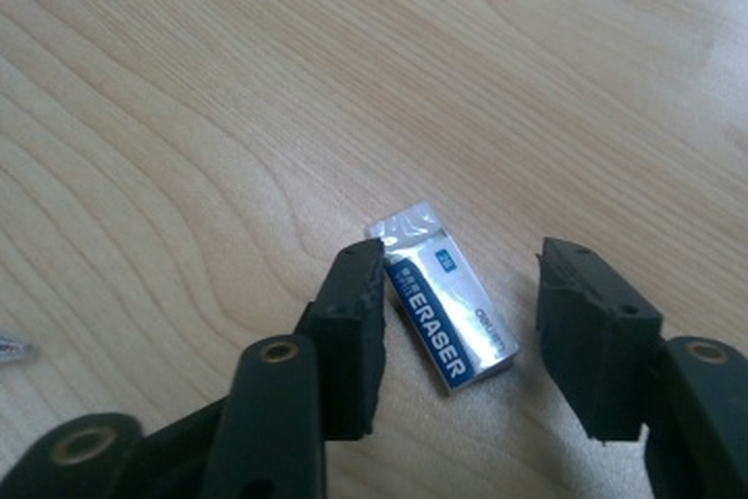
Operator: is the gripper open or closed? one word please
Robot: open
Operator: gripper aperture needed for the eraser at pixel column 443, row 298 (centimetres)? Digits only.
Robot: 1.9
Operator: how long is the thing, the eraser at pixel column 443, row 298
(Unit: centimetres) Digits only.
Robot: 4.5
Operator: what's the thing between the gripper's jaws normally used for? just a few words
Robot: rubbing out pencil marks
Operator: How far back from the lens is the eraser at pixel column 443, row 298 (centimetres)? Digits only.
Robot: 10.5
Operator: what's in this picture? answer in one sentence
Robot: a black gripper is open around a small wrapped eraser with a blue and silver label on a light wood-grain surface.
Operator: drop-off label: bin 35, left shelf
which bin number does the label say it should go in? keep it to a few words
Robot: bin 35
